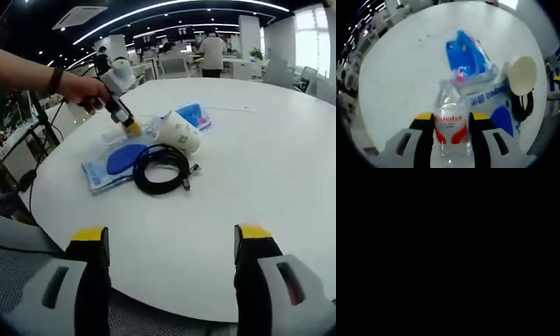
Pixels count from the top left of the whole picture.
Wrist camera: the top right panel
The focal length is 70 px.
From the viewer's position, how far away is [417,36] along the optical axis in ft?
0.785

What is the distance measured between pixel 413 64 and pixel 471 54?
0.154m

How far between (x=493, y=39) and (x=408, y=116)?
36.6 centimetres

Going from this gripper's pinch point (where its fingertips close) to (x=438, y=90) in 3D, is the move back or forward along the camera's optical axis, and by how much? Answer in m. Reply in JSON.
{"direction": "forward", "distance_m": 0.033}

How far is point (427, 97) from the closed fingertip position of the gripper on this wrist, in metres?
0.059

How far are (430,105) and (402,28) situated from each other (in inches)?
19.85

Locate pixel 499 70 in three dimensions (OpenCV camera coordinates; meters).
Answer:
(0.130, -0.033, 0.168)

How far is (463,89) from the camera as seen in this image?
154 millimetres

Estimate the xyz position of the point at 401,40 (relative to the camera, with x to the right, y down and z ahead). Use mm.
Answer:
(-228, -194, 247)

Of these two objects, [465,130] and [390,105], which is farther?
[390,105]

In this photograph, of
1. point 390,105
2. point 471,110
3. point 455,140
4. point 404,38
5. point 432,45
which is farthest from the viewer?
point 404,38

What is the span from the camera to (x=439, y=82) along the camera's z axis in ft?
0.540

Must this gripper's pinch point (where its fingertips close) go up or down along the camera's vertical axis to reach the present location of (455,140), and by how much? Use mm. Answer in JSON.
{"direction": "down", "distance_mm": 24}

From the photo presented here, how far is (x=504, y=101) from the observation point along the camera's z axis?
13.0cm

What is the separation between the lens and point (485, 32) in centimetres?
23.0

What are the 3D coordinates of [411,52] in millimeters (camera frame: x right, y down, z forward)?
(-129, -98, 206)

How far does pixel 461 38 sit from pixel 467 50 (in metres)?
0.037

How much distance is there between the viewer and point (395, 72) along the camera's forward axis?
18.4 centimetres

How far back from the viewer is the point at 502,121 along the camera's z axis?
0.113 m

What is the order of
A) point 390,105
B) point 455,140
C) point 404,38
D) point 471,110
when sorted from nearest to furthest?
point 455,140 → point 471,110 → point 390,105 → point 404,38

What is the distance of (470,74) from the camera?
135 mm

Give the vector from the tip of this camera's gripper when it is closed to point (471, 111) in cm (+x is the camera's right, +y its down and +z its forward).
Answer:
(3.9, 0.2, 0.1)

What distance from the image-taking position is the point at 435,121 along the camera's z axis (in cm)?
8.9

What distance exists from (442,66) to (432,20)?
0.323 metres

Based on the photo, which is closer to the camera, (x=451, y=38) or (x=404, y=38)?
(x=451, y=38)

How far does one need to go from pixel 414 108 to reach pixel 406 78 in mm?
83

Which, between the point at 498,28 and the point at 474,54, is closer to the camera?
the point at 474,54
